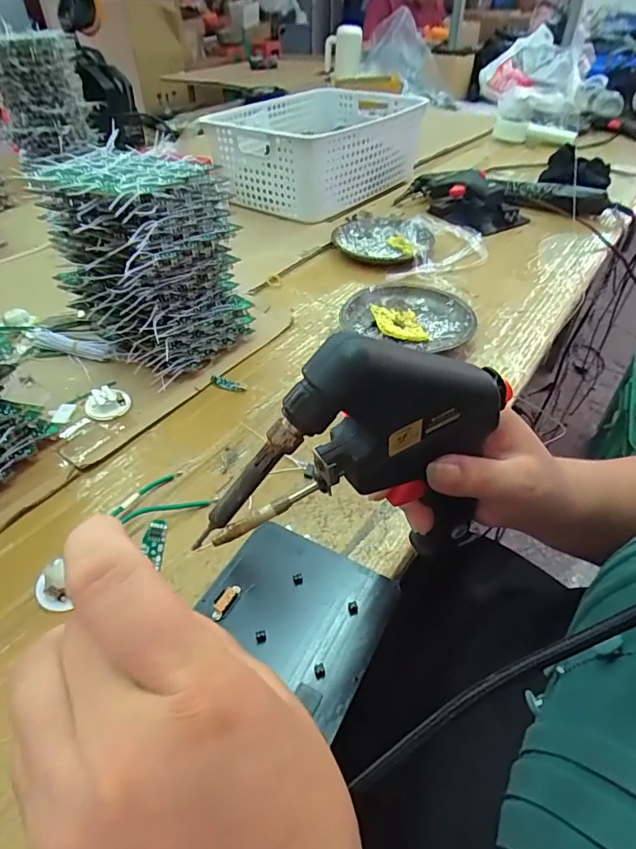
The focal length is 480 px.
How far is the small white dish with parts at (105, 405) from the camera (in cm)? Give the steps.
Endpoints: (84, 404), (131, 404)
Real size ≈ 4.4 cm
Apparent size = 131 - 84 = 47 px
Distance = focal length · real size / apparent size = 480 · 4.4 / 47 = 44.9 cm
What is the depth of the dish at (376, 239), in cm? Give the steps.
Endpoints: (331, 239), (434, 239)
Real size ≈ 15.8 cm
Apparent size = 434 - 331 = 103 px
Distance = focal length · real size / apparent size = 480 · 15.8 / 103 = 73.6 cm
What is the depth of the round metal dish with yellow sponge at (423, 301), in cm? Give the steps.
Endpoints: (347, 299), (475, 333)
Real size ≈ 15.4 cm
Apparent size = √((475 - 347)² + (333 - 299)²) = 132 px
Distance = focal length · real size / apparent size = 480 · 15.4 / 132 = 56.0 cm
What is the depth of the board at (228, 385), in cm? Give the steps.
Endpoints: (211, 378), (245, 391)
Real size ≈ 3.7 cm
Apparent size = √((245 - 211)² + (391 - 378)²) = 36 px
Distance = focal length · real size / apparent size = 480 · 3.7 / 36 = 49.3 cm
